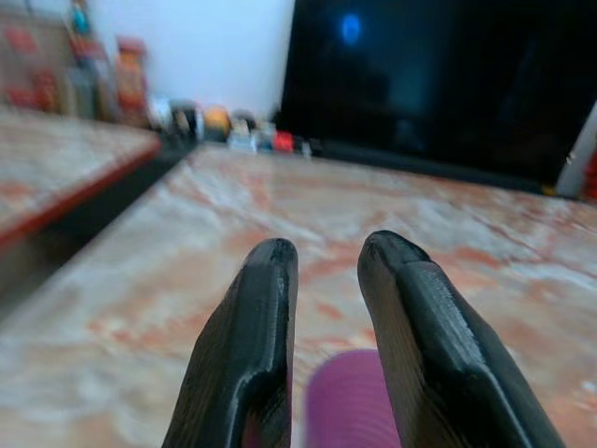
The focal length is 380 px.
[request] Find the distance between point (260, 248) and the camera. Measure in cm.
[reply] 9.3 centimetres from the camera.
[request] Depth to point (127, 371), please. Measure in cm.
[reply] 26.5 centimetres or so.
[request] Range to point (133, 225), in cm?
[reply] It's roughly 44.8 centimetres from the lens.
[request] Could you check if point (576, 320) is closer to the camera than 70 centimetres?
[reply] Yes.
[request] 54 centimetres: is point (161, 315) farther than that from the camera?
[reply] No.
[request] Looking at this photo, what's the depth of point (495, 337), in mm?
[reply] Estimated at 63 millimetres.
